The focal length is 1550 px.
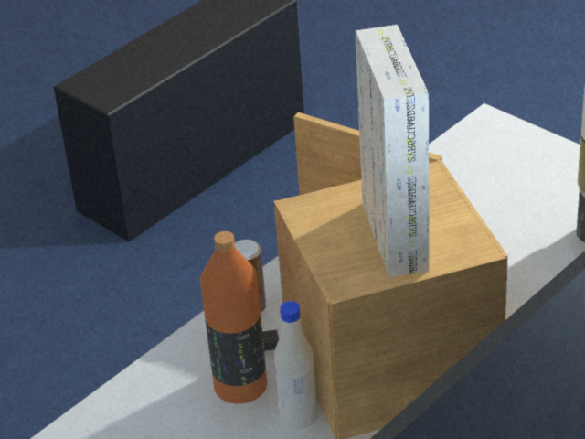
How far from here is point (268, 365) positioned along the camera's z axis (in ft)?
8.416

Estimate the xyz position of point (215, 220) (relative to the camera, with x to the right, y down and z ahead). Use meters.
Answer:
(-0.198, 0.004, 3.969)

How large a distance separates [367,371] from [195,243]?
160.0 centimetres

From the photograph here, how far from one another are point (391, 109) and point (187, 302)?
1712 mm

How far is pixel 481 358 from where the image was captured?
1.814 metres

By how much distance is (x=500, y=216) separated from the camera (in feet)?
9.304

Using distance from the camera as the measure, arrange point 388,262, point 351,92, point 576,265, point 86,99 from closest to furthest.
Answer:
1. point 576,265
2. point 388,262
3. point 86,99
4. point 351,92

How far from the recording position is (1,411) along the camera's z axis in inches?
136.88

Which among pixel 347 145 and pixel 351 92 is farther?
pixel 351 92

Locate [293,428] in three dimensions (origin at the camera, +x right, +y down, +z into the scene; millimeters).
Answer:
(2, 330, 2448)

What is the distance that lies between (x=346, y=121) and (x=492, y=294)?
78.20 inches

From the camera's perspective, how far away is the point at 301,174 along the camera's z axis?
2696mm

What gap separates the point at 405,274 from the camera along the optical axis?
2.284 meters

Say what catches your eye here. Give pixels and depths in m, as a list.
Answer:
- box (394, 149): 2.139 m

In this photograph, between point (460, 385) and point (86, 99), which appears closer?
point (460, 385)

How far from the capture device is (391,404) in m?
2.412

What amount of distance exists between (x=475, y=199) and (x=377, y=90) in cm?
80.4

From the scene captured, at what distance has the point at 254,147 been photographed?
4.155m
